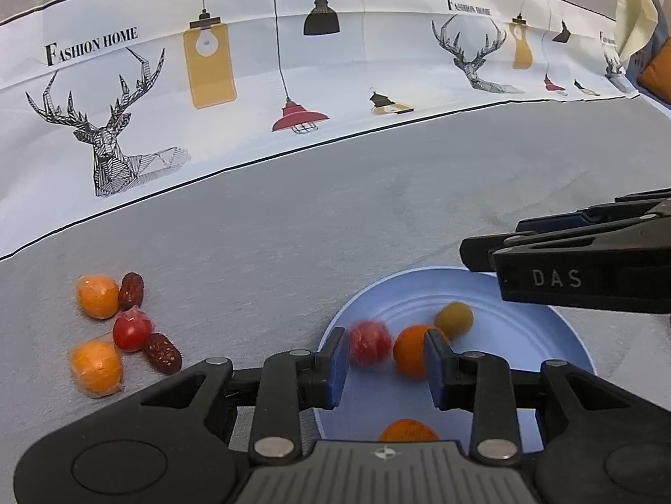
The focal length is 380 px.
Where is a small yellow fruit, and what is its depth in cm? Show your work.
Pixel: (454, 319)
Endpoints: (443, 307), (467, 332)
Size in the image = √((467 - 443)² + (332 - 307)²) = 35 px
Actual size ≈ 2.5 cm
Distance from the camera = focal length × actual size / size in the image = 380 × 2.5 / 35 = 27.1 cm
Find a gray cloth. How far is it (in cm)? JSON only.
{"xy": [250, 257], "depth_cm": 30.6}
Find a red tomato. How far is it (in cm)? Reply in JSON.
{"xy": [131, 327], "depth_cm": 21.4}
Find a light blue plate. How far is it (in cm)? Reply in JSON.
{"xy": [522, 333], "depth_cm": 27.9}
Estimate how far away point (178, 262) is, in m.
0.289
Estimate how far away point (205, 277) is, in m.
0.284
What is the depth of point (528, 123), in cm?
57.7
